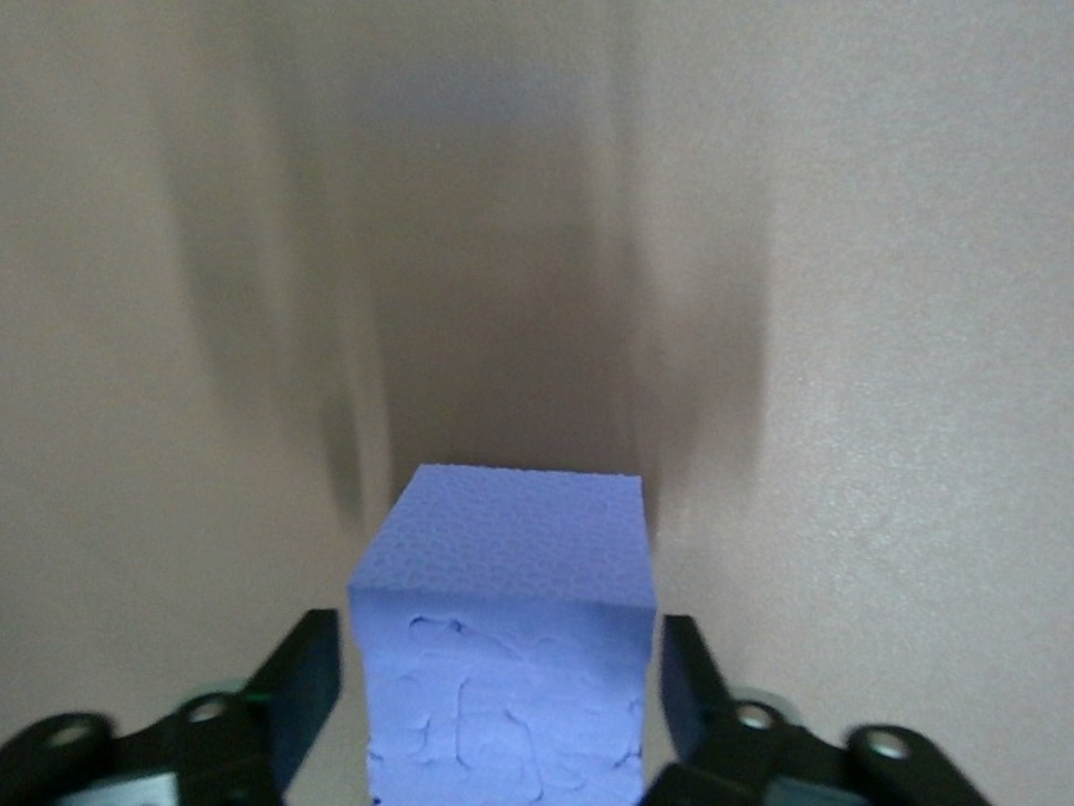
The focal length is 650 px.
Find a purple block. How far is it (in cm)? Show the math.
Position in the image: (505, 600)
Opposite edges: (356, 635), (650, 635)
Span in pixels = 650 - 356 = 294 px
Physical span ~ 5.5 cm
Depth = focal length * physical span / span in pixels = 650 * 5.5 / 294 = 12.2 cm
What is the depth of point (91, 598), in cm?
23.2
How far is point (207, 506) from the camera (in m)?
0.206
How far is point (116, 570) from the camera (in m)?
0.224
